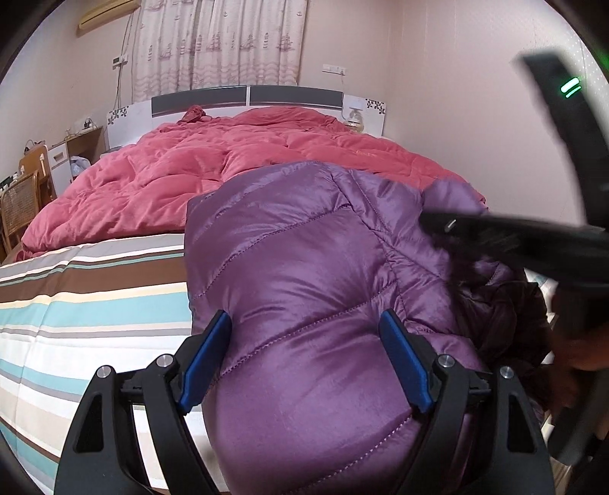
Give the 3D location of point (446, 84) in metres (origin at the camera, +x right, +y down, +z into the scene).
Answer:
(1.188, -1.423, 1.283)

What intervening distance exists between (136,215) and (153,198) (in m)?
0.063

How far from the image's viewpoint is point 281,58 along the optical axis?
163.0cm

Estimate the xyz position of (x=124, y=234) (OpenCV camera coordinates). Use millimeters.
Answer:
(-396, -45, 404)

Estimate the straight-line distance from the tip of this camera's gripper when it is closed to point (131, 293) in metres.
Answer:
0.226

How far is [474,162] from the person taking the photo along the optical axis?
127.9 centimetres

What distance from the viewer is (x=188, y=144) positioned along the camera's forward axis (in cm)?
85.6

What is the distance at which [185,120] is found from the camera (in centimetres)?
145.4

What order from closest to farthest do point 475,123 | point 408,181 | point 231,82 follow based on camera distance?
point 408,181 < point 475,123 < point 231,82

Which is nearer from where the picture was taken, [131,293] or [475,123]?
[131,293]

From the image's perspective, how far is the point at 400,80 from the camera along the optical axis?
5.916 feet

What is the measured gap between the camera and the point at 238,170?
2.160 feet

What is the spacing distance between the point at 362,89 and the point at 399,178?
1982mm

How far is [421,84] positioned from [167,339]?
250.0 cm

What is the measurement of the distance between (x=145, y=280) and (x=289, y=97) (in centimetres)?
223.5

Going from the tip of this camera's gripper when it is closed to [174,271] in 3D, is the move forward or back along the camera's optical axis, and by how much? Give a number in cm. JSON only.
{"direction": "forward", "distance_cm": 13.3}

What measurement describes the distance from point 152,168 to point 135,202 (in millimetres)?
243

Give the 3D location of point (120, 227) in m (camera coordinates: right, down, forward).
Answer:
(-0.408, -0.062, 0.399)

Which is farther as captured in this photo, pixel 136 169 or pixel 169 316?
pixel 136 169

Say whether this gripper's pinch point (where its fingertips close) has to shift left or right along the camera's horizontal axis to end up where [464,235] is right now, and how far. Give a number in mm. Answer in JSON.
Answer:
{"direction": "right", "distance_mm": 94}

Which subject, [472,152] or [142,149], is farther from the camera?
[472,152]

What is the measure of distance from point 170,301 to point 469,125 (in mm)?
1989

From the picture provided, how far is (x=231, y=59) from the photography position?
59.39 inches

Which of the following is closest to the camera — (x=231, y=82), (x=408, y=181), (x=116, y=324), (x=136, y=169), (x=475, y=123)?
(x=116, y=324)

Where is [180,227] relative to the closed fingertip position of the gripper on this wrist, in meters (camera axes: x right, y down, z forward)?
(-0.259, -0.092, 0.311)

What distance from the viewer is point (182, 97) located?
156.3 cm

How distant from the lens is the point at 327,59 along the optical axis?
1772 mm
